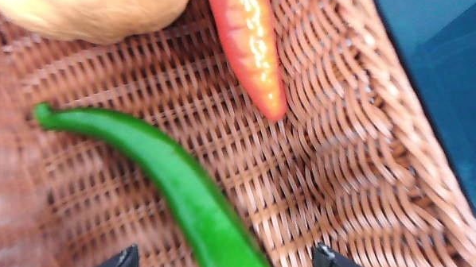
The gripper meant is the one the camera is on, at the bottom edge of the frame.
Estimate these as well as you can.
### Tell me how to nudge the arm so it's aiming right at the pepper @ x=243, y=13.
Right by 0.8 cm, then up by 8.7 cm

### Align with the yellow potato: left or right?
Left

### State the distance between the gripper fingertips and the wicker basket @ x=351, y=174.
7.8 cm

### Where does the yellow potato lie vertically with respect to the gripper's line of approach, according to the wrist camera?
Up by 8.4 cm

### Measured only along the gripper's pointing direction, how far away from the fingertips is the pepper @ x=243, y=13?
7.4 cm

